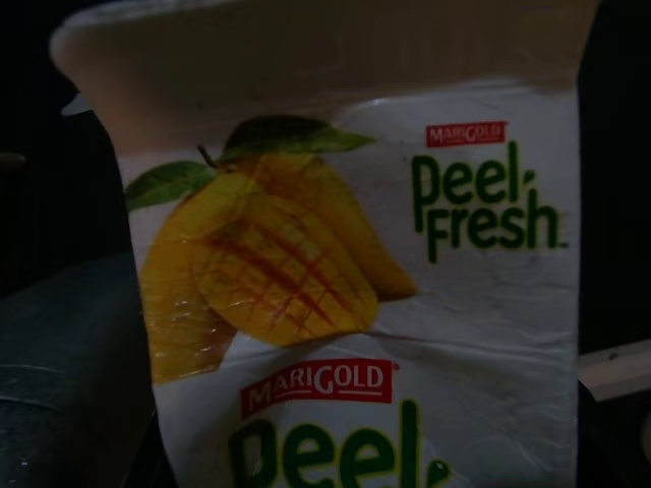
Operator: Compute the depth of the white mango juice carton at (355, 275) in camera coordinates. Round it. Answer "null" if you can't see it.
Robot: Approx. 0.06m
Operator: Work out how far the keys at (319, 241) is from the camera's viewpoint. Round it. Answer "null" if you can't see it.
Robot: null
